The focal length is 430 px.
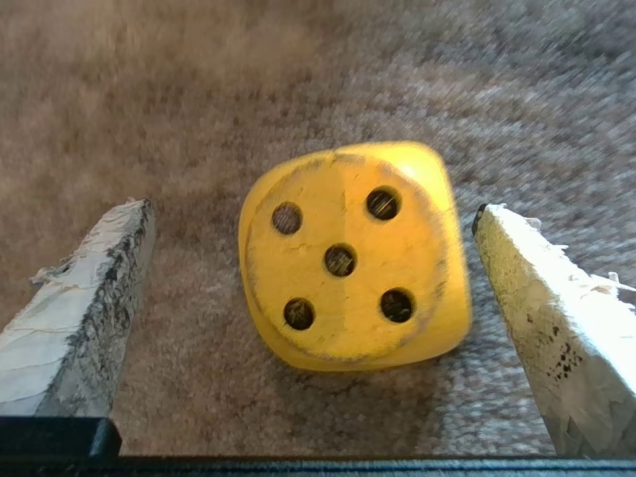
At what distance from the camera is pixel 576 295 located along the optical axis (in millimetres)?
84

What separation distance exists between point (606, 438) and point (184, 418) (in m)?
0.14

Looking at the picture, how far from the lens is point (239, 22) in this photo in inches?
6.42

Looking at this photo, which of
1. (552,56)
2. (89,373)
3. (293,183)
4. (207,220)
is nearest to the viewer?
(89,373)

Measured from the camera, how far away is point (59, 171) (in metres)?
0.18

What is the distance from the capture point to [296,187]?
9.8 centimetres

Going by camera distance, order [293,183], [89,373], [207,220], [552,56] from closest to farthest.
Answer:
[89,373]
[293,183]
[552,56]
[207,220]

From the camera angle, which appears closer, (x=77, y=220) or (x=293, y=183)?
(x=293, y=183)

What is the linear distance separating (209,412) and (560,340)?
0.12 metres

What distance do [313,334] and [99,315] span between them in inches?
1.79

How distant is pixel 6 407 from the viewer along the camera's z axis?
2.16 inches

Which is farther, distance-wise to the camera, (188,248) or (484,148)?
(188,248)

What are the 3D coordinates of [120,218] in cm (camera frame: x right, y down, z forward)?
(-4.8, -0.5, 9.9)

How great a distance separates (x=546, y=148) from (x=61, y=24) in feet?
0.66

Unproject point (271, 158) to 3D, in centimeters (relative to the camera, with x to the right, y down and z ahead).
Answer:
(-1.7, -2.9, 15.7)

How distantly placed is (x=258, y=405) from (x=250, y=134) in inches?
3.94

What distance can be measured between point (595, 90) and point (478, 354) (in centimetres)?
8.8

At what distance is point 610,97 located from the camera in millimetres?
136

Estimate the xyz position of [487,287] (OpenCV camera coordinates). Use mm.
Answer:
(53, 16, 140)

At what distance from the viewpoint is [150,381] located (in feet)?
0.54

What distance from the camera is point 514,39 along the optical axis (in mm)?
142

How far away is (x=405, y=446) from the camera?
0.468ft
